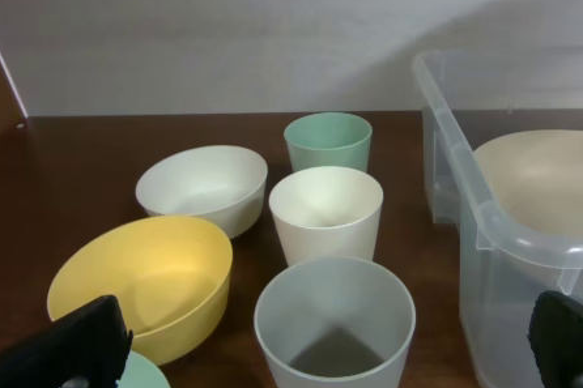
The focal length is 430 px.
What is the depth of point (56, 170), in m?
0.523
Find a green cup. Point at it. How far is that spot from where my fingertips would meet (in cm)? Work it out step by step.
Where the fingertips would meet: pixel (330, 317), depth ≈ 9.5 cm
Green cup: pixel (327, 137), depth ≈ 41.0 cm
Forward = object depth - fingertip depth = 41.0 - 9.5 = 31.5 cm
Right of the fingertips ≈ -0.6 cm
Down from the fingertips ≈ -6.2 cm
Straight-line distance = sqrt(forward^2 + right^2 + down^2) = sqrt(31.5^2 + (-0.6)^2 + (-6.2)^2) = 32.1 cm
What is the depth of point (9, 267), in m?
0.373
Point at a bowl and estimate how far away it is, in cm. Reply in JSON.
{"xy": [156, 263], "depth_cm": 34.3}
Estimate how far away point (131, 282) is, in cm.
33.2
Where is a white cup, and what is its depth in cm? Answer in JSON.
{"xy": [324, 200], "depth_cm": 33.1}
